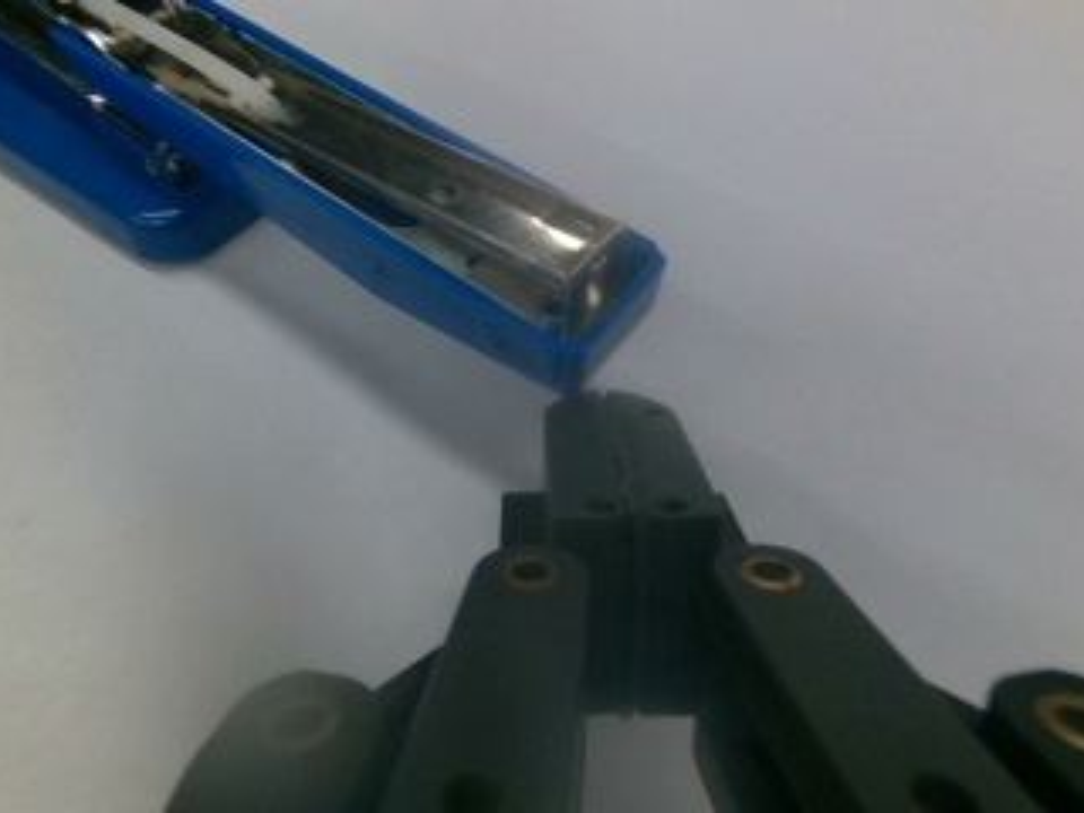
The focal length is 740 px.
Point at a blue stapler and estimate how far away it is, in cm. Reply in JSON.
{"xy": [177, 127], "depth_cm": 12.3}
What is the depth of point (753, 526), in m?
0.12
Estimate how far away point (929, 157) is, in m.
0.17
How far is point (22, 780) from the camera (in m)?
0.10
